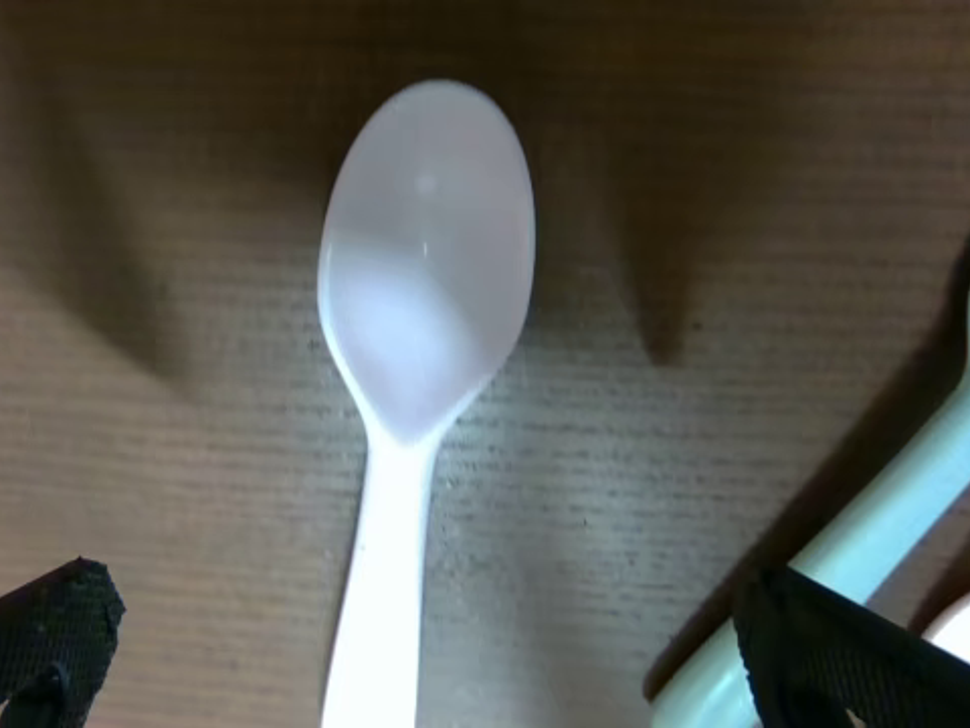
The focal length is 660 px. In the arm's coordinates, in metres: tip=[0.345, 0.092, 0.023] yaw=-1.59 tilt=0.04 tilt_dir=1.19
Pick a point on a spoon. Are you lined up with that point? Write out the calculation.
Spoon: at (429, 221)
Going straight down, the gripper lands at: (421, 474)
Error right in the picture ≈ 0.001 m
Error up in the picture ≈ 0.049 m
Picture right, in the arm's axes = (cos(yaw), sin(yaw)) = (cos(-1.59), sin(-1.59)) = (-0.019, -1.000)
Picture up, in the arm's axes = (-sin(yaw), cos(yaw)) = (1.000, -0.019)
Move = error right × picture right + error up × picture up = 0.001 × (-0.019, -1.000) + 0.049 × (1.000, -0.019) = (0.049, -0.002) m
Target = tip + move = (0.345, 0.092) + (0.049, -0.002) = (0.394, 0.090) m
Distance to move = √(0.049² + (-0.002)²) = 0.049 m
Lined up (within 0.02 m)? 0.049 ≥ 0.02, so no
